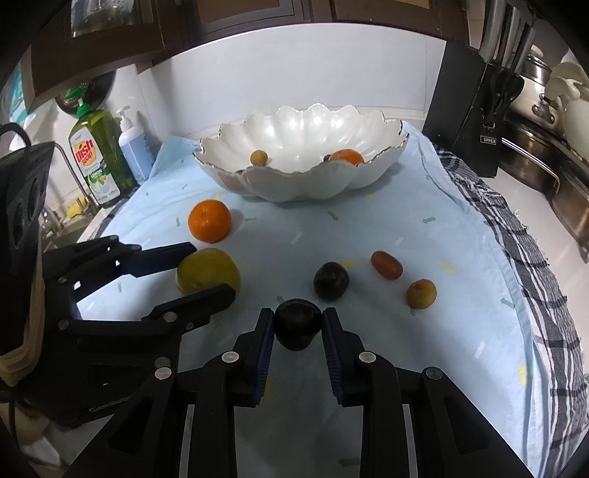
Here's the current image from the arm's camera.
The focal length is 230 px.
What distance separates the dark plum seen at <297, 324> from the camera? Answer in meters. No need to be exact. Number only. 0.12
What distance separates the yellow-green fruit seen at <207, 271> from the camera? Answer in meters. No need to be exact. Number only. 0.14
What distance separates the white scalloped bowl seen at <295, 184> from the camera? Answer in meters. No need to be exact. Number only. 0.20
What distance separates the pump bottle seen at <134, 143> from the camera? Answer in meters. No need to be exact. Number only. 0.33
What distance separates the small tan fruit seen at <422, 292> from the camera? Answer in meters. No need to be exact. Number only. 0.14
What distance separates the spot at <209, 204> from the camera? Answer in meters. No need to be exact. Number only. 0.22
